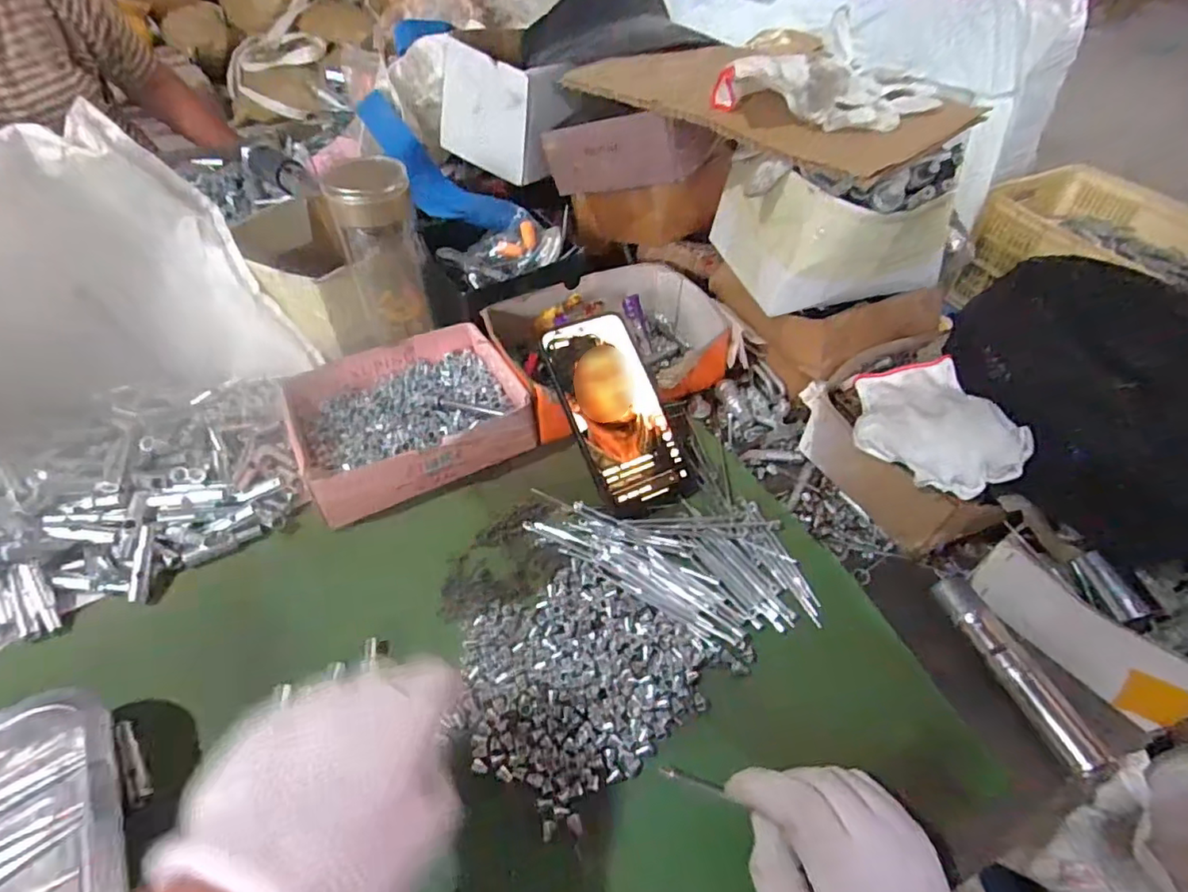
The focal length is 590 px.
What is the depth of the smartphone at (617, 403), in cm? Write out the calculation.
Edges: (584, 320), (664, 504)
Physical size across the view ≈ 15.8 cm
Size in the image = √((664 − 584)² + (504 − 320)²) = 201 px
Depth = focal length × physical size / size in the image = 590 × 15.8 / 201 = 46.4 cm
